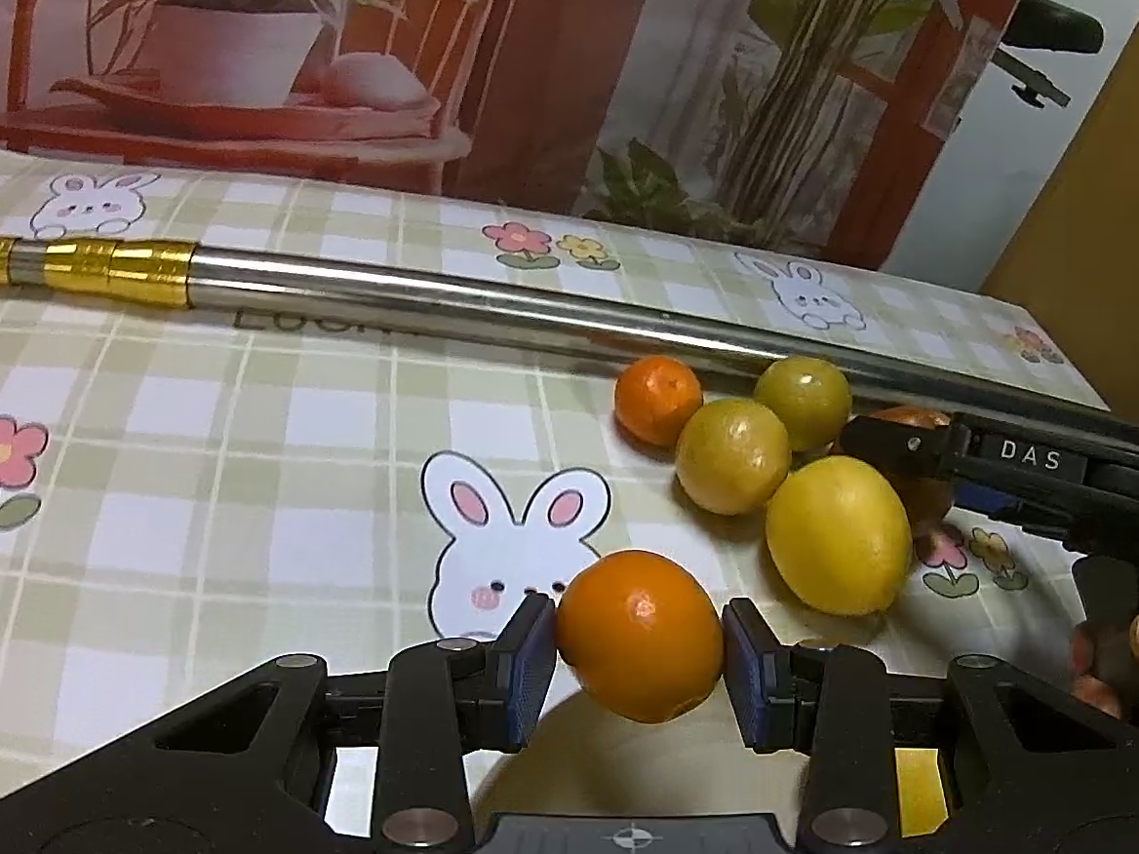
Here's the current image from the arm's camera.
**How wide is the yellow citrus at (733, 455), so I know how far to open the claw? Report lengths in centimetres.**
Something like 4.3 centimetres.

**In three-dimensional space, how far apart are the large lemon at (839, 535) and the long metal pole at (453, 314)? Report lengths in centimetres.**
Around 18.3 centimetres, point to point.

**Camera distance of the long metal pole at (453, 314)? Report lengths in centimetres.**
Close to 30.7 centimetres.

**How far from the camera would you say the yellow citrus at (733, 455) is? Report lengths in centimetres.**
The yellow citrus at (733, 455) sits about 27.7 centimetres away.

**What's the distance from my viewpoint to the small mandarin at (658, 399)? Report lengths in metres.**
Close to 0.299 metres.

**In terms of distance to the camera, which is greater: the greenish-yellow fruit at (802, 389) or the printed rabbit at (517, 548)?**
The greenish-yellow fruit is more distant.

